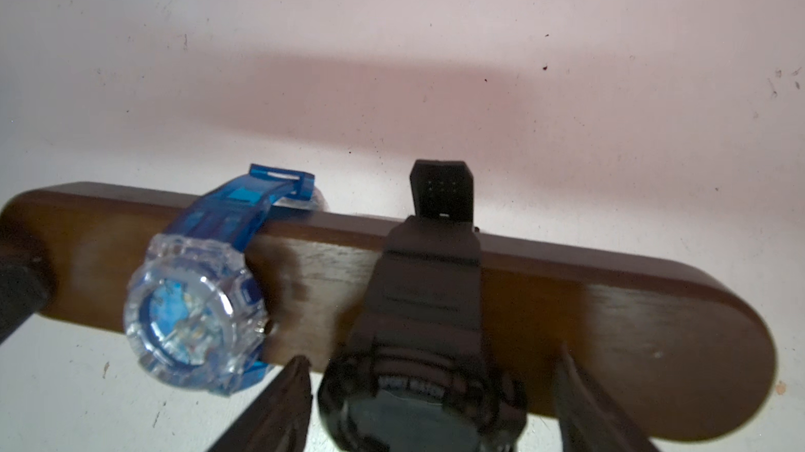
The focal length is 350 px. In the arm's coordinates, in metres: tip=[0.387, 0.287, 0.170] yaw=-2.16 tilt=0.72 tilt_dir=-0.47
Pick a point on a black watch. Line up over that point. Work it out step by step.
Black watch: at (418, 414)
Spot straight below the gripper: (437, 373)
Offset right in the picture ≈ -0.002 m
Offset up in the picture ≈ -0.002 m
Picture right, in the arm's axes = (cos(yaw), sin(yaw)) = (cos(-2.16), sin(-2.16)) = (-0.556, -0.831)
Picture up, in the arm's axes = (-sin(yaw), cos(yaw)) = (0.831, -0.556)
Move = offset right × picture right + offset up × picture up = -0.002 × (-0.556, -0.831) + (-0.002) × (0.831, -0.556) = (-0.001, 0.003) m
Goal = tip + move = (0.387, 0.287) + (-0.001, 0.003) = (0.386, 0.290) m
Length of the move = √((-0.001)² + 0.003²) = 0.003 m
Lined up already (within 0.02 m)? 0.003 < 0.02, so yes
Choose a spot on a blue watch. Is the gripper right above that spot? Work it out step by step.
Blue watch: at (193, 322)
Spot straight below the gripper: (437, 373)
Offset right in the picture ≈ -0.064 m
Offset up in the picture ≈ 0.014 m
Picture right, in the arm's axes = (cos(yaw), sin(yaw)) = (cos(-2.16), sin(-2.16)) = (-0.556, -0.831)
Picture up, in the arm's axes = (-sin(yaw), cos(yaw)) = (0.831, -0.556)
Move = offset right × picture right + offset up × picture up = -0.064 × (-0.556, -0.831) + 0.014 × (0.831, -0.556) = (0.047, 0.045) m
Goal = tip + move = (0.387, 0.287) + (0.047, 0.045) = (0.434, 0.332) m
Length of the move = √(0.047² + 0.045²) = 0.065 m
Lined up (within 0.02 m)? 0.065 ≥ 0.02, so no
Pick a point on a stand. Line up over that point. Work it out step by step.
Stand: at (626, 322)
Spot straight below the gripper: (437, 373)
Offset right in the picture ≈ 0.050 m
Offset up in the picture ≈ 0.014 m
Picture right, in the arm's axes = (cos(yaw), sin(yaw)) = (cos(-2.16), sin(-2.16)) = (-0.556, -0.831)
Picture up, in the arm's axes = (-sin(yaw), cos(yaw)) = (0.831, -0.556)
Move = offset right × picture right + offset up × picture up = 0.050 × (-0.556, -0.831) + 0.014 × (0.831, -0.556) = (-0.016, -0.049) m
Goal = tip + move = (0.387, 0.287) + (-0.016, -0.049) = (0.371, 0.238) m
Length of the move = √((-0.016)² + (-0.049)²) = 0.052 m
Lined up already (within 0.02 m)? 0.052 ≥ 0.02, so no
